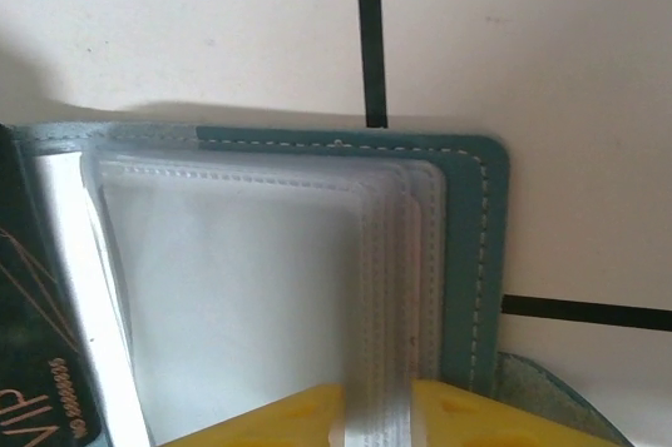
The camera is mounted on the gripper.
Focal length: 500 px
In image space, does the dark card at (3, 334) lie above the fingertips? Yes
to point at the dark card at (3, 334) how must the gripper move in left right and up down Left 8.2 cm and up 0.3 cm
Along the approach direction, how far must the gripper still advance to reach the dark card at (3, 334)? 1.7 cm
